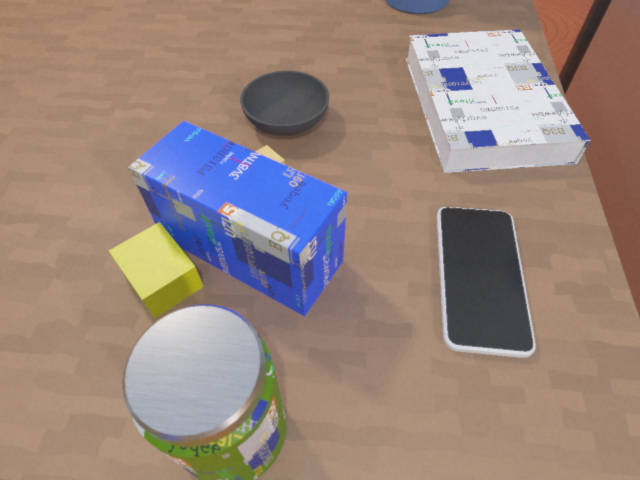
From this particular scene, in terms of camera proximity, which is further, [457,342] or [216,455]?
[457,342]

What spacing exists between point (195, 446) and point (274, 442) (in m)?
0.077

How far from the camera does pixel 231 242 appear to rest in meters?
0.343

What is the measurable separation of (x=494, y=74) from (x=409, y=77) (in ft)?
0.329

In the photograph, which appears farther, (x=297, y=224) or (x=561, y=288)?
(x=561, y=288)

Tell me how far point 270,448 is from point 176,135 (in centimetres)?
24.4

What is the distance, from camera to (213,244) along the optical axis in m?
0.364

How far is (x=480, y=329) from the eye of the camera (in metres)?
0.353

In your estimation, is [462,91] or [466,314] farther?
[462,91]

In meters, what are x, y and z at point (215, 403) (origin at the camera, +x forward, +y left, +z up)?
(0.211, 0.048, -0.075)

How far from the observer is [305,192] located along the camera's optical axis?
329mm

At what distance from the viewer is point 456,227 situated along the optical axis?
16.24 inches

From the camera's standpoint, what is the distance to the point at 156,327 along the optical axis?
234 millimetres

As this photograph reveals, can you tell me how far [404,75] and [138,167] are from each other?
357 mm

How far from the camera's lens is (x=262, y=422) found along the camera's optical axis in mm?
233

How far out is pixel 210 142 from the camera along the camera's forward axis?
361 millimetres

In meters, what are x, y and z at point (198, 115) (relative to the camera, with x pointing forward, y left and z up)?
(0.522, 0.139, 0.142)

